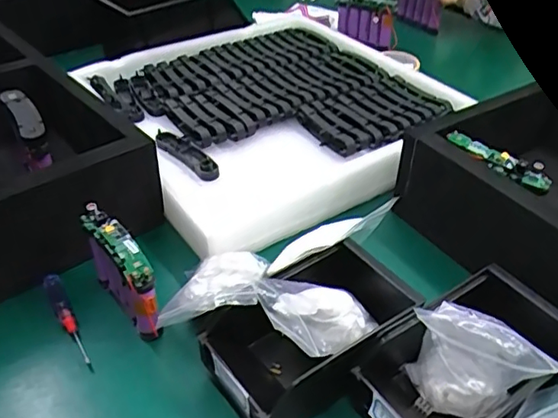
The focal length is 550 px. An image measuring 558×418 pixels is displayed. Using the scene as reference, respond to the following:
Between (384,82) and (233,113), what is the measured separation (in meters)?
0.244

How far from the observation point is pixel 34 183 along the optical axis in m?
0.545

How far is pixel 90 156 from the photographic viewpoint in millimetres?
576

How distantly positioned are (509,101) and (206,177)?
382 millimetres

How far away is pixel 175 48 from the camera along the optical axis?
89.9 cm

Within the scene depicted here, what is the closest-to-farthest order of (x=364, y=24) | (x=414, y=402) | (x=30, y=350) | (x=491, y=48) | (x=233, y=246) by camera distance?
(x=414, y=402), (x=30, y=350), (x=233, y=246), (x=364, y=24), (x=491, y=48)

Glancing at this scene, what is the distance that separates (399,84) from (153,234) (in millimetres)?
446

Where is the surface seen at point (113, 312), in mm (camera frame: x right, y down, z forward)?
(-169, 105, 565)

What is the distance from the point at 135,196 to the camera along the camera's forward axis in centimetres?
63.2

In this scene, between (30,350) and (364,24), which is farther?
(364,24)

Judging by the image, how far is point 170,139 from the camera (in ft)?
2.511

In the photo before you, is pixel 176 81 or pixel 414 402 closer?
pixel 414 402

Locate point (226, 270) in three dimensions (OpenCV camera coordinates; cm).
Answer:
(-4.8, 5.6, 50.3)

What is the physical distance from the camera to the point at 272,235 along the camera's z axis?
627mm

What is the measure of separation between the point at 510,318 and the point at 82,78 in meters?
0.685

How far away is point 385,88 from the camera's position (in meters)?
0.836

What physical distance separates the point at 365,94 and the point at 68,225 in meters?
0.459

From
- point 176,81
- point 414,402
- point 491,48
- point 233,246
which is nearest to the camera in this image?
point 414,402

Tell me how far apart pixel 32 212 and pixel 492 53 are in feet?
3.507

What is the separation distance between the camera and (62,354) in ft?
1.724

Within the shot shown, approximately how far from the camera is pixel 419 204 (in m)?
0.650

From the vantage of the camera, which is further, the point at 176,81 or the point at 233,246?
the point at 176,81

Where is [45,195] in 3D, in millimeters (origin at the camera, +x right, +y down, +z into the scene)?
(-235, -13, 559)
